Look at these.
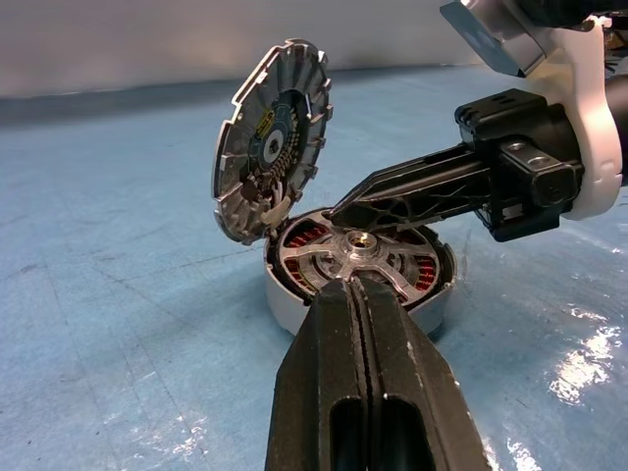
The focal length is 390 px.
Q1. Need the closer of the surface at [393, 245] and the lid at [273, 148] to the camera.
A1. The lid at [273, 148].

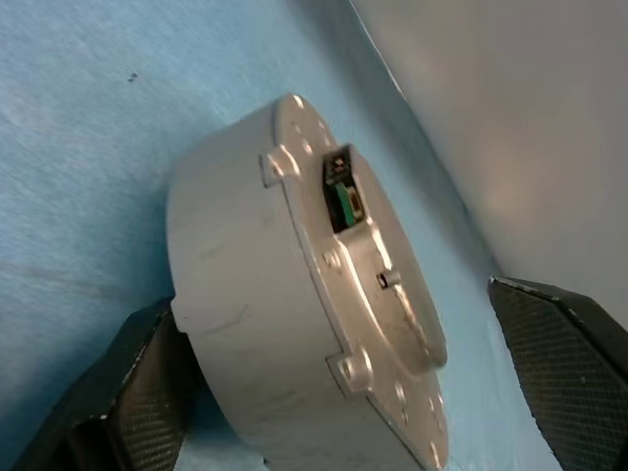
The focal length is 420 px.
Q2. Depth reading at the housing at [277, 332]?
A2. 74 millimetres.

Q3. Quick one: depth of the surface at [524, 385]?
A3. 90 millimetres.

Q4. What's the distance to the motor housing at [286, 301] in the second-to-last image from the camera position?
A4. 163 millimetres.

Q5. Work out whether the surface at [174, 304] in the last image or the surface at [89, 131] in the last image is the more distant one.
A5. The surface at [89, 131] in the last image.

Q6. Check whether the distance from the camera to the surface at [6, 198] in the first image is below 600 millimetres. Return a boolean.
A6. True

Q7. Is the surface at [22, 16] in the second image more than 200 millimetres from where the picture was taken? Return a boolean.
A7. False

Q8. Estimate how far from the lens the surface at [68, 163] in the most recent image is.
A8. 93 millimetres.

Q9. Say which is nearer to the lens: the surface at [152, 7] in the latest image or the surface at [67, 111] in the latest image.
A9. The surface at [67, 111] in the latest image.

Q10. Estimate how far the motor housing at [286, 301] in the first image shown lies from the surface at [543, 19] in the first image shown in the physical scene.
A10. 140 millimetres.

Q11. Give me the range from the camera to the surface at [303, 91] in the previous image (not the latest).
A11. 157 millimetres.

